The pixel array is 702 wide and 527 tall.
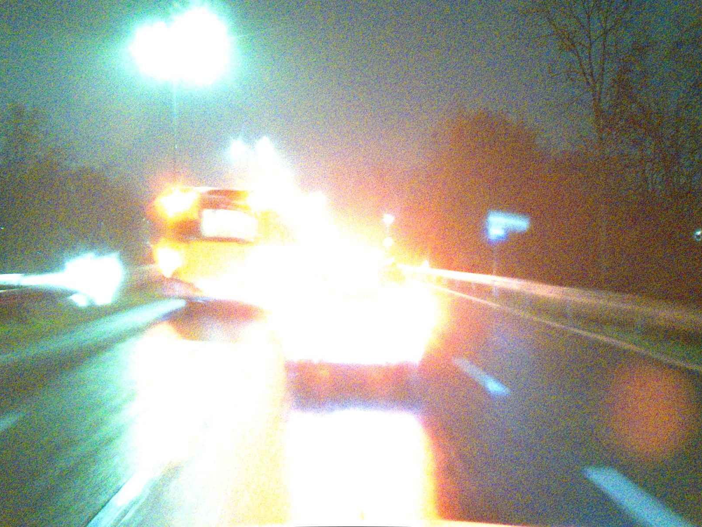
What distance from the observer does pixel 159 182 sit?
99.4ft

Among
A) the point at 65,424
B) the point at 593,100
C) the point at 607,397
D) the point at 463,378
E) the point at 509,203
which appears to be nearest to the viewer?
the point at 65,424

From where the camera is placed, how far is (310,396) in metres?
8.12

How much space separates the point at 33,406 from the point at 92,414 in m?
0.87

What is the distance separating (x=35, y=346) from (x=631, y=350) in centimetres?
1011

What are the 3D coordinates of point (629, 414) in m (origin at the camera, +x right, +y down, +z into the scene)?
(2.82, 1.46, 7.19)

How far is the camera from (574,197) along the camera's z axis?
33.4 metres

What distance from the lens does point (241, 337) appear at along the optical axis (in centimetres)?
1790

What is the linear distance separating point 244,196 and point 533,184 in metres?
13.9

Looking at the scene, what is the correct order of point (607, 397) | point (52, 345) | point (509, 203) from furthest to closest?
point (509, 203) > point (52, 345) > point (607, 397)

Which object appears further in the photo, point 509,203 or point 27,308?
point 509,203

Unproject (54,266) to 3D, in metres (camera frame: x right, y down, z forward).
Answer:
(-22.43, 0.25, 53.51)

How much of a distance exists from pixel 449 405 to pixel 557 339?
21.8 feet

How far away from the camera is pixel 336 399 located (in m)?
7.89

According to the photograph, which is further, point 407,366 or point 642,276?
point 642,276

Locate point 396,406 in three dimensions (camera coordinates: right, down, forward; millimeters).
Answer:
(489, 1466, 7667)

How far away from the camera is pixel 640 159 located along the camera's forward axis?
38.9 m

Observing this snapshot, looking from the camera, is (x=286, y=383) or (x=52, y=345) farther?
(x=52, y=345)

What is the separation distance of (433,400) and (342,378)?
3.84 feet

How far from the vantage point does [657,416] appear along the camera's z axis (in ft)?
23.4

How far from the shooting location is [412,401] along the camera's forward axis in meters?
7.90

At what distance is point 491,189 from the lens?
2787cm

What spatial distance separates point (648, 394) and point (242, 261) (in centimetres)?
1153
